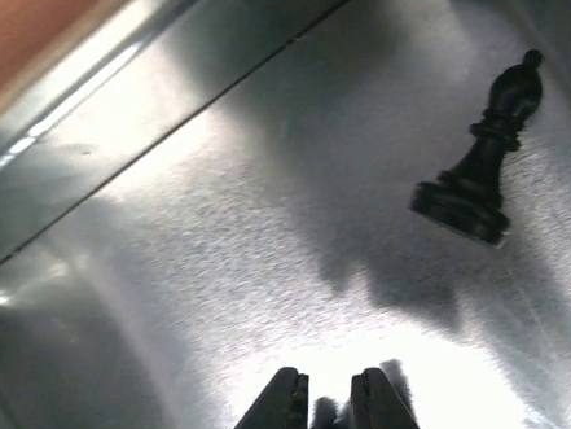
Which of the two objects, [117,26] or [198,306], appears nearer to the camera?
[117,26]

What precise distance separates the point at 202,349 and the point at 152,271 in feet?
0.080

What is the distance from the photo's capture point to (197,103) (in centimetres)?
12.0

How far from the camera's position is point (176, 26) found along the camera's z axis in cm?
8.4

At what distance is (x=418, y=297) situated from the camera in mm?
112

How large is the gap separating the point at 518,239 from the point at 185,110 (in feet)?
0.263

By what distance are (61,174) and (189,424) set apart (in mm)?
73

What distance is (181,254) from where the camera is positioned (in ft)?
0.434

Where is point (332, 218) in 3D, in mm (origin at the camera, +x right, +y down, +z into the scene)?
(11, 1, 117)

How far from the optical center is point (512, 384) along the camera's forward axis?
0.352ft

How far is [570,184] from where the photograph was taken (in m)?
0.098

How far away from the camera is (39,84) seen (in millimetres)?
78

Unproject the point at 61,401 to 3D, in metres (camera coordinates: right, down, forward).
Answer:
(-0.065, 0.054, 0.152)

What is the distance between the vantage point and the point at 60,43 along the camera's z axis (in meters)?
0.075

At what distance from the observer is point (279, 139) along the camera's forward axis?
4.69 inches

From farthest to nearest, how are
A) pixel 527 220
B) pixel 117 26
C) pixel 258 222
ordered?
pixel 258 222 > pixel 527 220 > pixel 117 26

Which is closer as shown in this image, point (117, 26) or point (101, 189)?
point (117, 26)

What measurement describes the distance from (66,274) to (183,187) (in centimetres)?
4.6

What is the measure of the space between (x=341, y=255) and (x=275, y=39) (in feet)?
0.165

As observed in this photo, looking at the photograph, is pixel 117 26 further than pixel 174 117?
No

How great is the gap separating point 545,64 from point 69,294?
0.133 m

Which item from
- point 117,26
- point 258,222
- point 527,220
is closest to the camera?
point 117,26

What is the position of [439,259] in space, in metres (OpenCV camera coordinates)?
(0.034, 0.010, 0.110)
